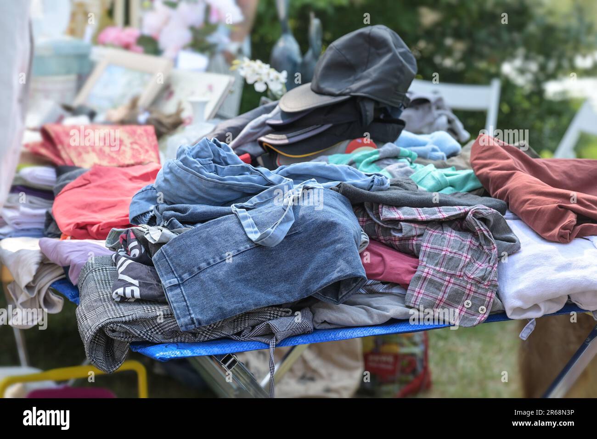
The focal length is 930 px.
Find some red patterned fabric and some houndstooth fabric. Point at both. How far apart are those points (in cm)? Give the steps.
Red patterned fabric: at (97, 145), depth: about 214.6 cm
Houndstooth fabric: at (146, 321), depth: about 153.1 cm
Gap across the image: about 39.8 cm
Depth gap = 214.6 - 153.1 = 61.5 cm
Total distance = sqrt(gap across the image^2 + depth gap^2) = sqrt(39.8^2 + 61.5^2) = 73.3 cm
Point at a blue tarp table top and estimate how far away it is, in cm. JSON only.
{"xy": [297, 340], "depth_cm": 159.6}
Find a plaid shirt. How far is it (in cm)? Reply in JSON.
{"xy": [446, 254], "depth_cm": 165.6}
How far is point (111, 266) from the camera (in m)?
1.634
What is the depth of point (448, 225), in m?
1.693
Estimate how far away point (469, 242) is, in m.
1.667
